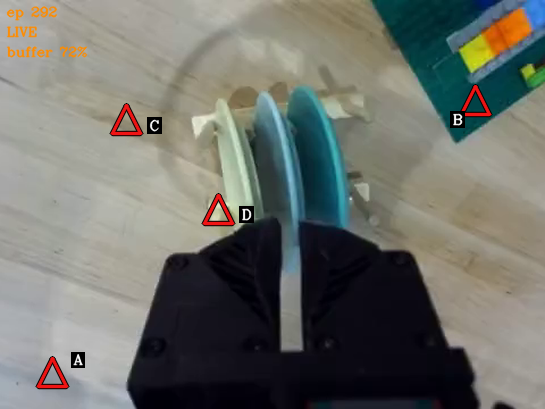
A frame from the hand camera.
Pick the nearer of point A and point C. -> That would be point C.
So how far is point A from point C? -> I'd say 24.0 centimeters.
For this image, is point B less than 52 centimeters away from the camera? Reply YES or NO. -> YES
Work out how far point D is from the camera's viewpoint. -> About 32.0 centimeters.
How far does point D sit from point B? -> My estimate is 21.6 centimeters.
